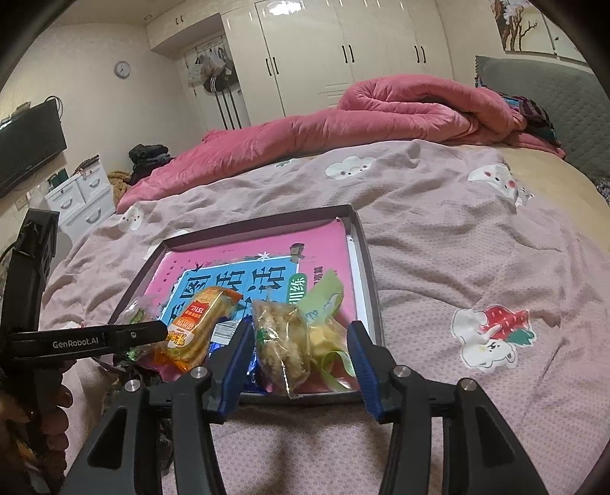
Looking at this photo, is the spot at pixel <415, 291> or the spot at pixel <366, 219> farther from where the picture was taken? the spot at pixel <366, 219>
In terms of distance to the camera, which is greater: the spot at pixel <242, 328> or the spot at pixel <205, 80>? the spot at pixel <205, 80>
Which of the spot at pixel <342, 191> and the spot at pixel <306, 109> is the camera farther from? the spot at pixel <306, 109>
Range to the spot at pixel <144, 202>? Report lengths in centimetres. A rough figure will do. 50 centimetres
